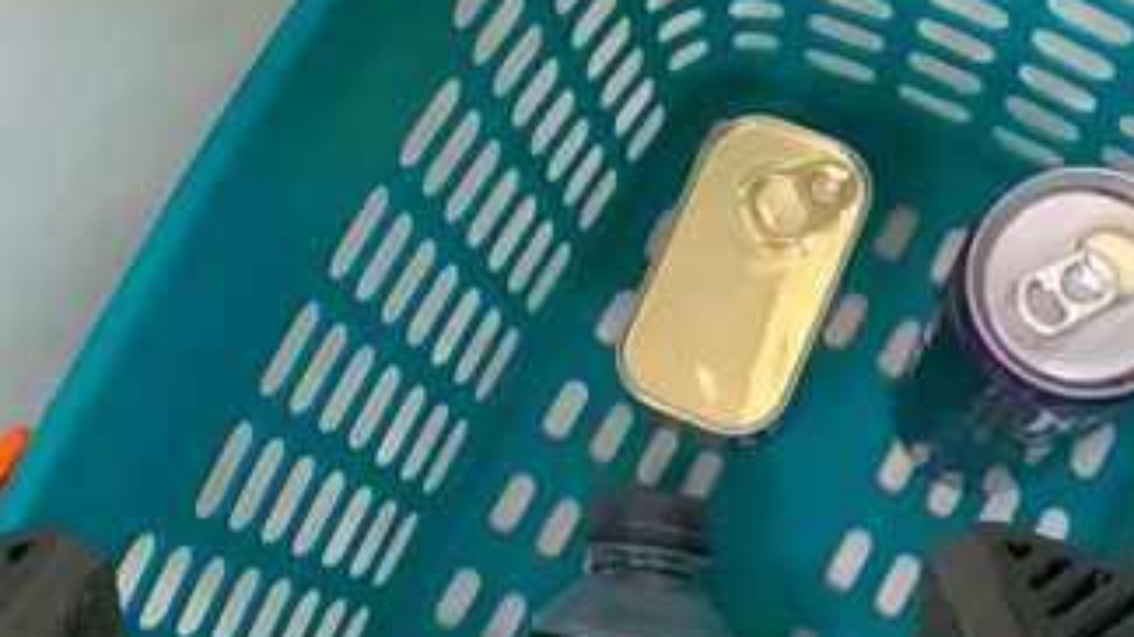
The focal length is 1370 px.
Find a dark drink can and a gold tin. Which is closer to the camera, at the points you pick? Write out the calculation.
Dark drink can: pixel (1072, 302), depth: about 31.1 cm
Gold tin: pixel (743, 278), depth: about 42.7 cm
Comparison: 31.1 < 42.7
Closer: dark drink can
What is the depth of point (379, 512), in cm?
41.8
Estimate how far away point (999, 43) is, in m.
0.409
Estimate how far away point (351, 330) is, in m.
0.360
